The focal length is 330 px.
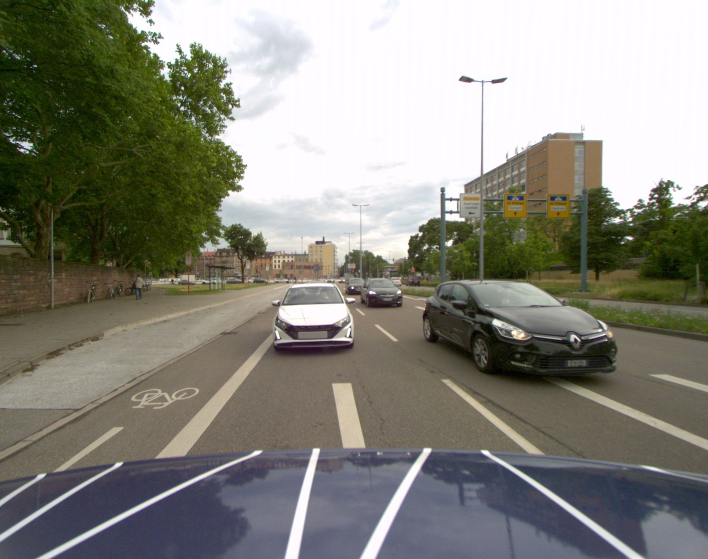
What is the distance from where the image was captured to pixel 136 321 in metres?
11.0

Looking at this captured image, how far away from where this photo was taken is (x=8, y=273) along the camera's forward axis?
35.4ft

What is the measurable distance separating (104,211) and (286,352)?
25419 mm

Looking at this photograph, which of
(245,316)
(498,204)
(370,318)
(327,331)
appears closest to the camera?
(327,331)

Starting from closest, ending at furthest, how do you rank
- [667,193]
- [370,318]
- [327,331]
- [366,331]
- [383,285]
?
[327,331] < [366,331] < [370,318] < [383,285] < [667,193]

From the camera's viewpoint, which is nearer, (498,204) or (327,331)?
(327,331)

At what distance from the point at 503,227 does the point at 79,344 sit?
2289 inches

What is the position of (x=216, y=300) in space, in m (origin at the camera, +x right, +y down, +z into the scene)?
(-9.49, 1.43, 21.44)

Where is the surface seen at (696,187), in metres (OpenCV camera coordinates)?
(31.58, -8.54, 34.82)

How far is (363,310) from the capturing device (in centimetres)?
1638

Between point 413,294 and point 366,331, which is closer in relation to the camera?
point 366,331

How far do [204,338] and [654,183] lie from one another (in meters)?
48.0

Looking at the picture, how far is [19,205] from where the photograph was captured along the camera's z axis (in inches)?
421

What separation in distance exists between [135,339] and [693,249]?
25691 millimetres

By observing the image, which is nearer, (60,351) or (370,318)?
(60,351)

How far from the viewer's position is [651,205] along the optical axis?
39731 mm

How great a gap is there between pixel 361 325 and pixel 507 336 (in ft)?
23.0

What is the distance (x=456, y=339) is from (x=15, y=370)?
8.02 meters

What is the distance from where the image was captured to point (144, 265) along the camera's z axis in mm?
44882

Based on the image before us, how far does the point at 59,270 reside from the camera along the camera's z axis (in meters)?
14.1

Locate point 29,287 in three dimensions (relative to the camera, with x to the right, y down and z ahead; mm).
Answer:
(-13222, 310, 11901)

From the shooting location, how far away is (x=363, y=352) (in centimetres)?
747

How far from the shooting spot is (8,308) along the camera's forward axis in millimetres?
10756
